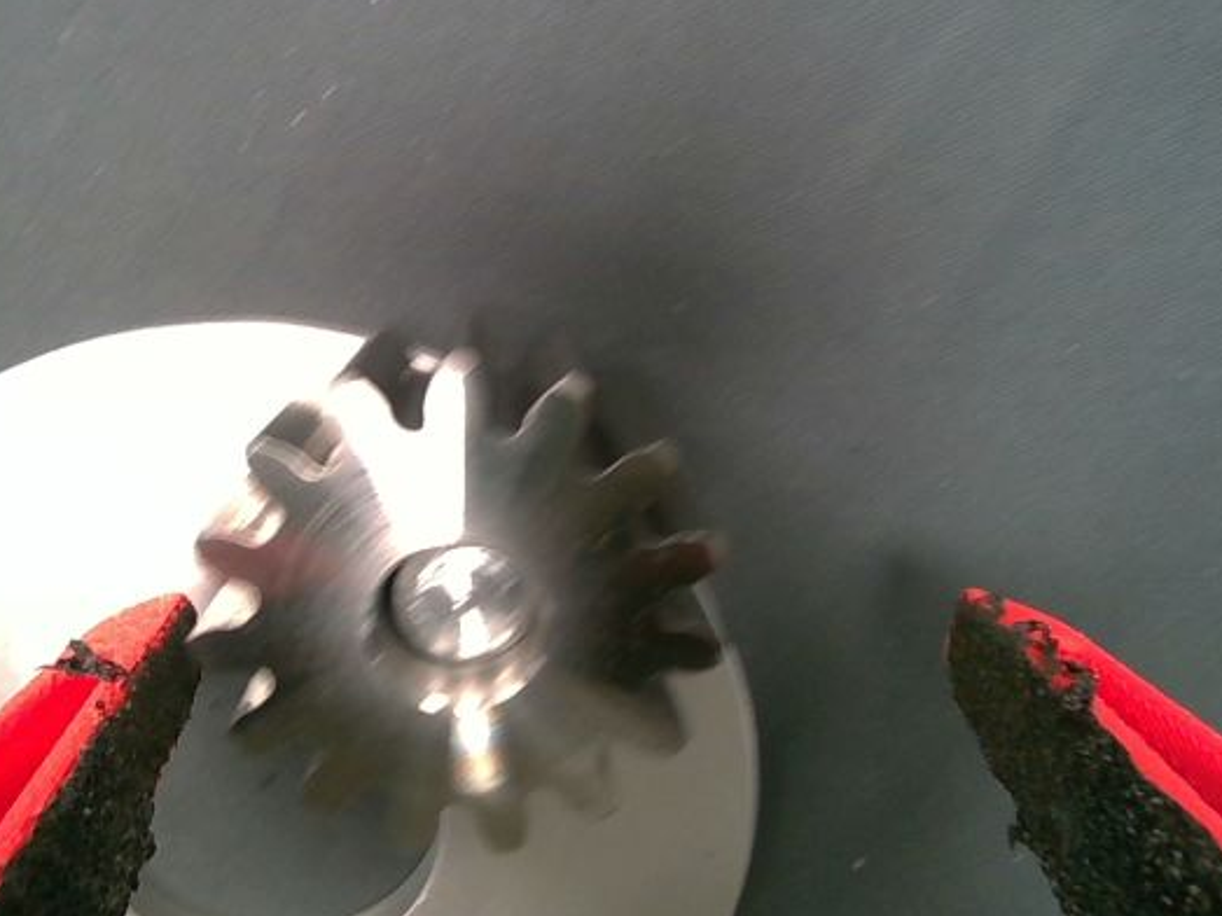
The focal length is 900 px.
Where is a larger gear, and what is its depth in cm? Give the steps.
Location: (447, 611)
Edge pixels: (281, 414), (608, 741)
Span in the image = √((608 - 281)² + (741 - 414)²) = 462 px
Actual span ≈ 4.6 cm
Depth = focal length · actual span / span in the image = 900 · 4.6 / 462 = 9.0 cm
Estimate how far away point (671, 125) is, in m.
0.106
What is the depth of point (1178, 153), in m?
0.109
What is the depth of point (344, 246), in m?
0.107
